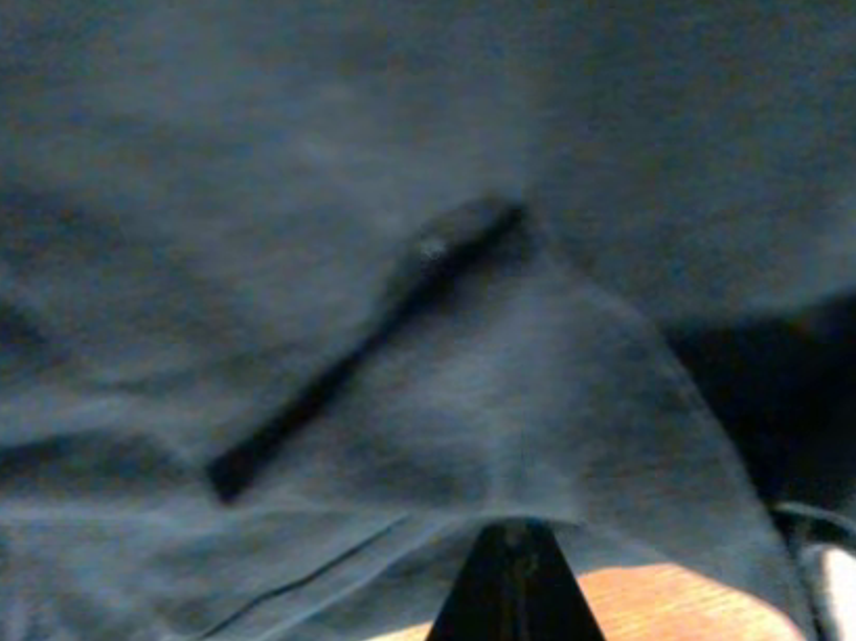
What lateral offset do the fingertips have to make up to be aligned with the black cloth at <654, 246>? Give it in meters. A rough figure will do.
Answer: right: 0.02 m
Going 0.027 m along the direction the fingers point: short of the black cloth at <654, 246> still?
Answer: no
